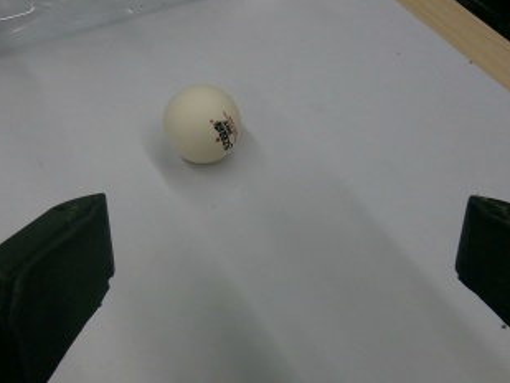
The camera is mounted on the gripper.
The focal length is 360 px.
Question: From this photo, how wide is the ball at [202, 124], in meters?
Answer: 0.038

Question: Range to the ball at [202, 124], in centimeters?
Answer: 16.8

